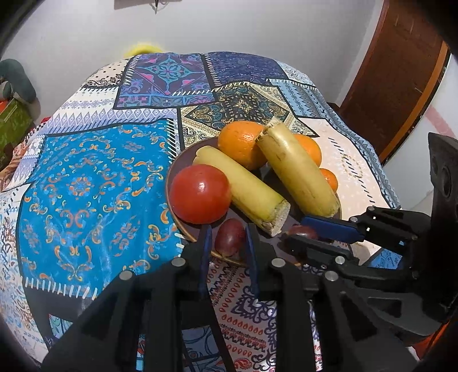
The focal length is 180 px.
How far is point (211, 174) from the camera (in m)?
0.134
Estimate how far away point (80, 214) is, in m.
0.132
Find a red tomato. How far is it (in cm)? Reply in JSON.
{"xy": [199, 197], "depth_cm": 12.5}
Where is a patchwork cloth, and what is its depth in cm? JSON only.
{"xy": [85, 211], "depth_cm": 13.6}
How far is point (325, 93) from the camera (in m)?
1.597
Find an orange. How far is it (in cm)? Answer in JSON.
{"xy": [311, 146], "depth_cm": 19.3}
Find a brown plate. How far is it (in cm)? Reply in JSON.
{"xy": [185, 159], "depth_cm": 19.7}
